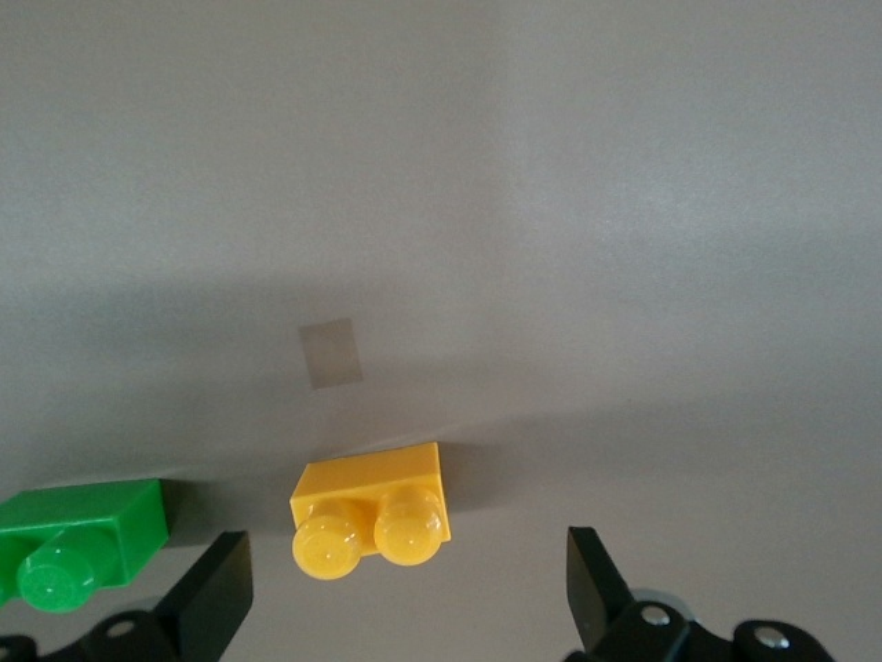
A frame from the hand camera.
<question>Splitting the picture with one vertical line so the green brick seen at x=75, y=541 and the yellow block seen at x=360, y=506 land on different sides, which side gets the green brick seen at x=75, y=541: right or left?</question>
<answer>left</answer>
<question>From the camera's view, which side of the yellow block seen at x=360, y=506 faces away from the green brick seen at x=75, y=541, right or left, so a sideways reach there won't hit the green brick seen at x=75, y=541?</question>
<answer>right</answer>
